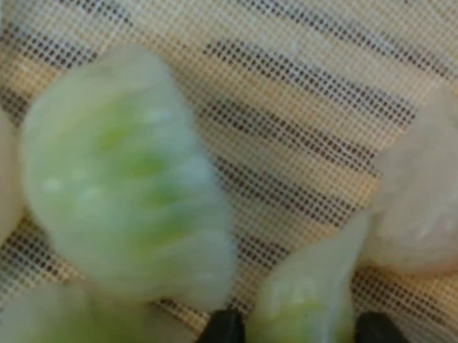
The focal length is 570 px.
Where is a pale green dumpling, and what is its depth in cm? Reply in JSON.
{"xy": [128, 205], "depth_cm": 9.9}
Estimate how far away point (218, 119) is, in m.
0.122
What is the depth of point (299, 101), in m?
0.126
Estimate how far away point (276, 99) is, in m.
0.125
